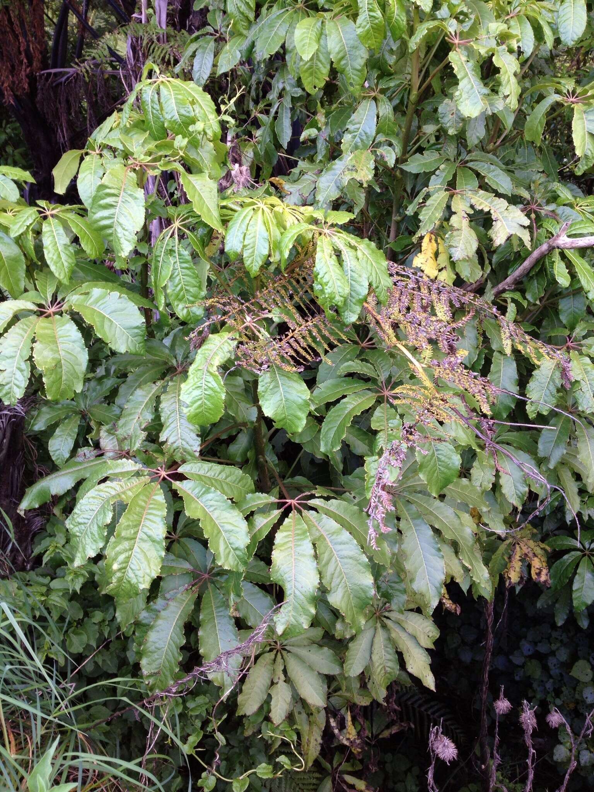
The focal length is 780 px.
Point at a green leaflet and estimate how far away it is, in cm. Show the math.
Position in the image: (294, 574)
Opposite edges: (294, 511), (297, 631)
Apparent size = √((297 − 294)² + (631 − 511)²) = 120 px
True size ≈ 17.0 cm
Depth = focal length × true size / apparent size = 780 × 17.0 / 120 = 110.5 cm
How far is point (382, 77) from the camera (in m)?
1.502
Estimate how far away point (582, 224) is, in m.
1.403
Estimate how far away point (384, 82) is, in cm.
146.5
